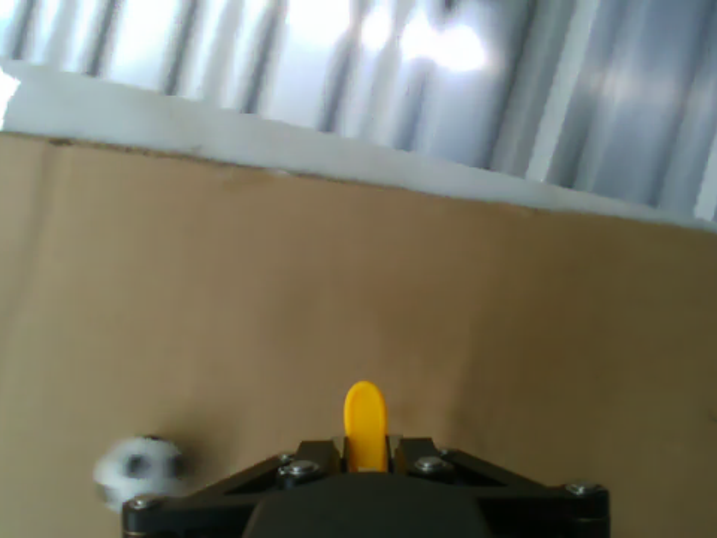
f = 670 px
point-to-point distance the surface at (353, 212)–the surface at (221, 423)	117 millimetres
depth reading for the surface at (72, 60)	334 millimetres
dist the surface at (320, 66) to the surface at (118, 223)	122 millimetres
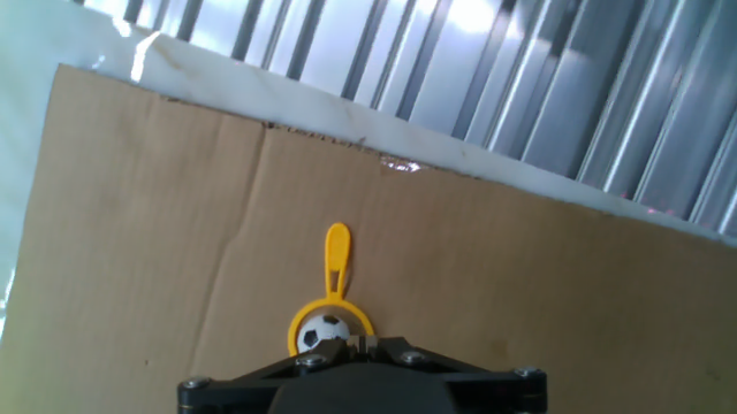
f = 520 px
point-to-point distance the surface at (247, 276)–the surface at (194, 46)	161 millimetres
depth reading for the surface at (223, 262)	359 millimetres
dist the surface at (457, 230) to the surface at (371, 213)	59 millimetres
